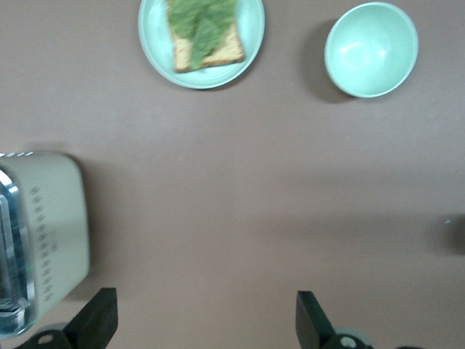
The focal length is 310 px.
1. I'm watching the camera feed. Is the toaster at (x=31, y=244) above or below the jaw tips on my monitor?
Above.
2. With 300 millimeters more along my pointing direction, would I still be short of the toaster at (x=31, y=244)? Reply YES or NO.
NO.
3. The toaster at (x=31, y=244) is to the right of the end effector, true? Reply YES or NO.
NO.
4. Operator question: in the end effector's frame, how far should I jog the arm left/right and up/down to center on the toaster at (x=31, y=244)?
252 millimeters left, 28 millimeters down.
